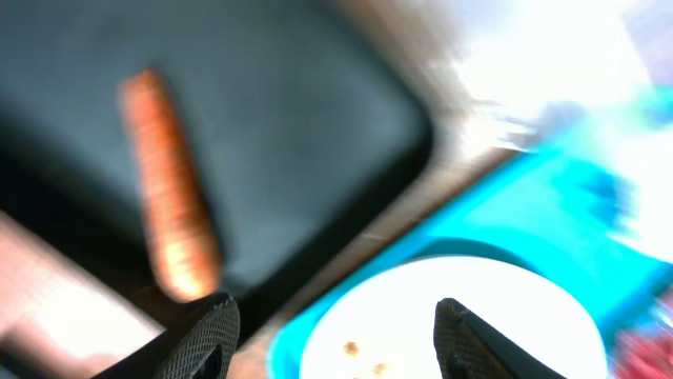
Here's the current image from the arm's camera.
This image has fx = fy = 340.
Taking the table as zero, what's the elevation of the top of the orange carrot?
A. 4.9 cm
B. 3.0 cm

B. 3.0 cm

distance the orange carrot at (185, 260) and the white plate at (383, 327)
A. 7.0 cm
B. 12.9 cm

B. 12.9 cm

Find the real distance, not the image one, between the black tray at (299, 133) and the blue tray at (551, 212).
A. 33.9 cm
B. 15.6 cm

B. 15.6 cm

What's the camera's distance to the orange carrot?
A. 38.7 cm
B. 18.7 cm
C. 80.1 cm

B. 18.7 cm

